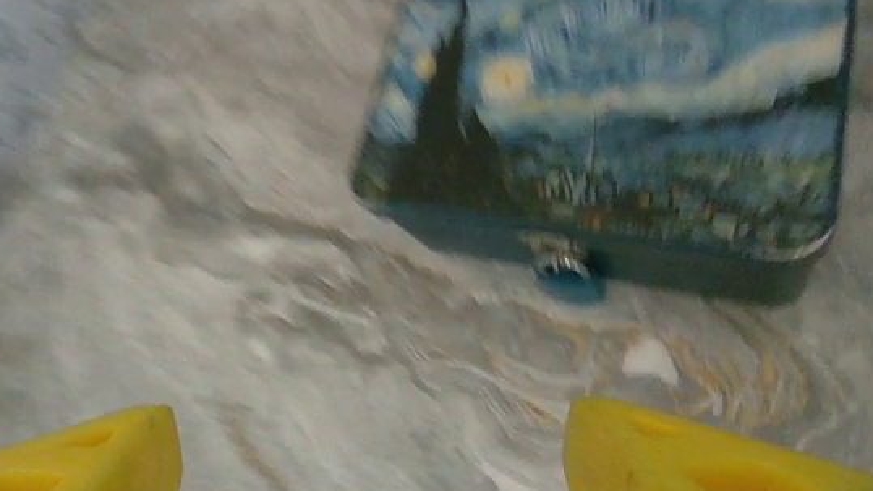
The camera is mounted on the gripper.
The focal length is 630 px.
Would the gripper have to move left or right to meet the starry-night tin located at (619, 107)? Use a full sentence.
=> To reach the starry-night tin located at (619, 107), the hand has to go right.
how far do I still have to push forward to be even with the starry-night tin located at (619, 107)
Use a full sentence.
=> The along-axis distance from the fingertips to the starry-night tin located at (619, 107) works out to 0.150 m.
